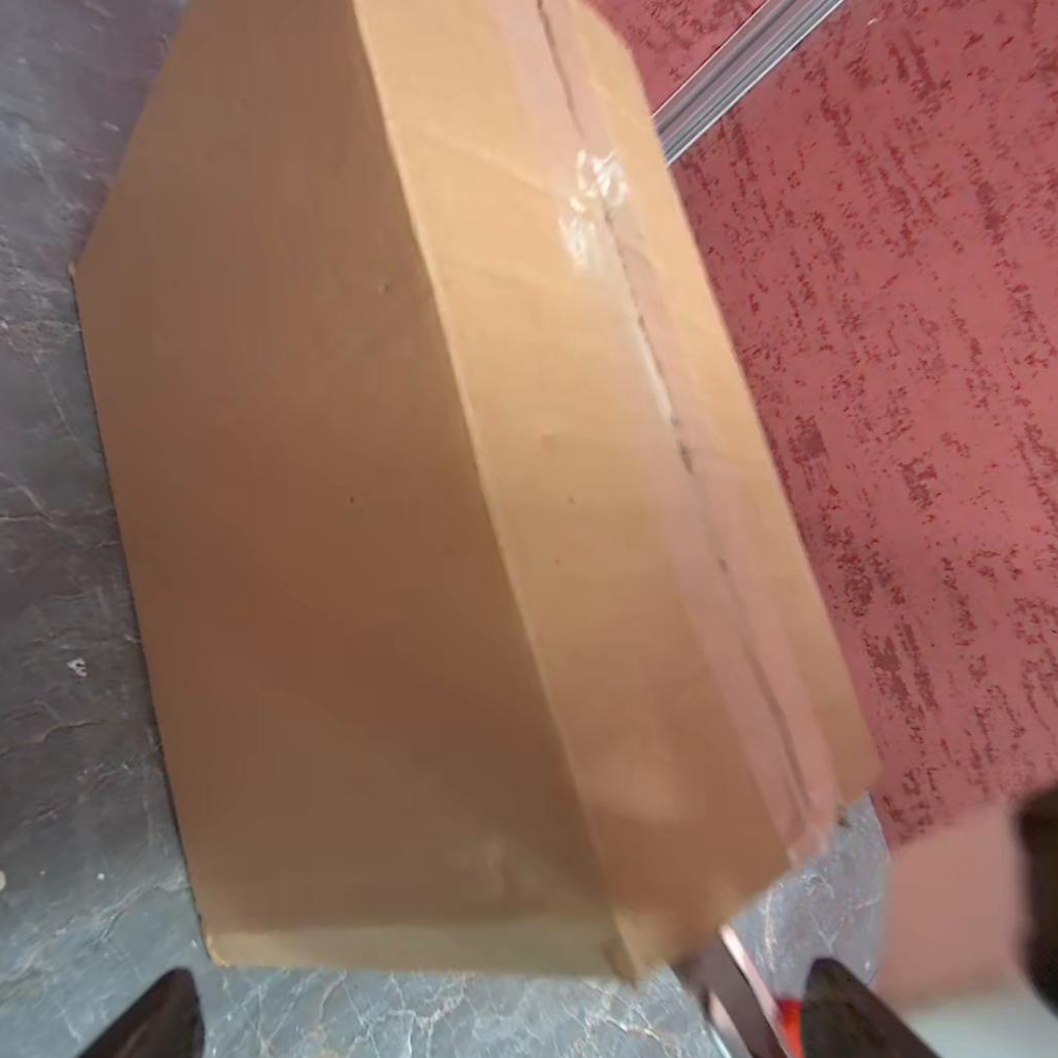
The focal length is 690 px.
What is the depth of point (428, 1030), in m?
0.256
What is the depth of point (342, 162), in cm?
13.3
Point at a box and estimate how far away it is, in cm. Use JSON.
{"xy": [505, 704], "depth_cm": 11.6}
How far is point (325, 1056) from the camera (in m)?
0.229
